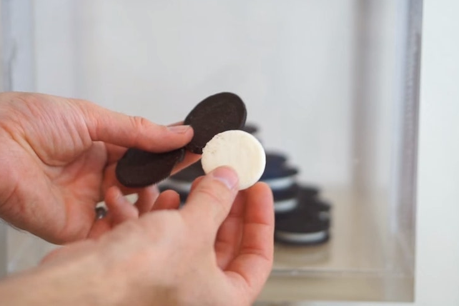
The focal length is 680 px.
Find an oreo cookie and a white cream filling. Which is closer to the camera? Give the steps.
Oreo cookie: at (146, 167), depth ~ 43.7 cm
White cream filling: at (236, 156), depth ~ 38.8 cm
Compare the depths: 38.8 < 43.7
Closer: white cream filling
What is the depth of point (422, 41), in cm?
49.0
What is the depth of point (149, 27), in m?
0.551
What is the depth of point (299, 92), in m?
0.548
